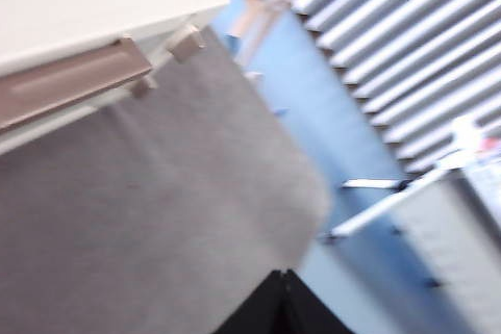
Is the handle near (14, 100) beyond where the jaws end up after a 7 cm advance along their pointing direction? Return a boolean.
true

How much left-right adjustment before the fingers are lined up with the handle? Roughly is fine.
For the handle: 14 cm left.

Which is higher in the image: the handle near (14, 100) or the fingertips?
In the image, the handle near (14, 100) appears higher than the fingertips.

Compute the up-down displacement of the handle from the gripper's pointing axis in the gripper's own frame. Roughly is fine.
3 cm up relative to the gripper axis.

